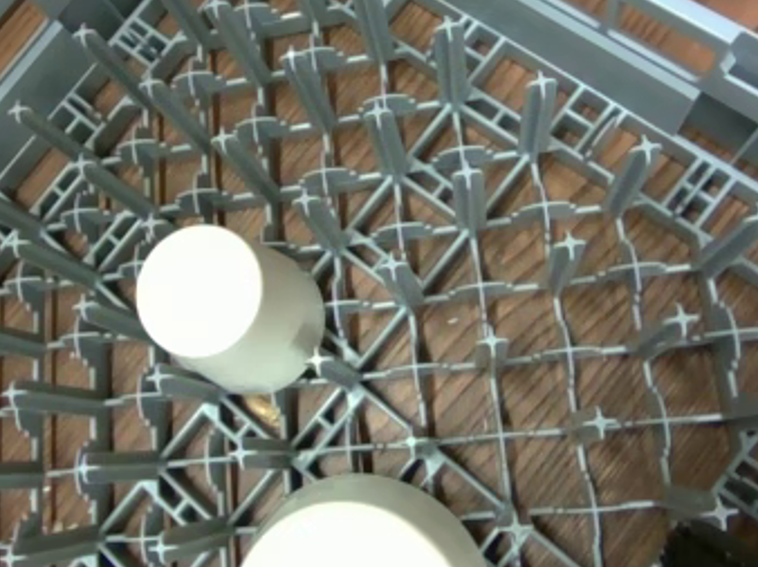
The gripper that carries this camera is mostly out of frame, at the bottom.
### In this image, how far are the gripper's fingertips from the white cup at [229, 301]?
21 cm from the fingertips.

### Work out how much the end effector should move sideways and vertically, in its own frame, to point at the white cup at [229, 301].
Shift 3 cm left and 6 cm down.

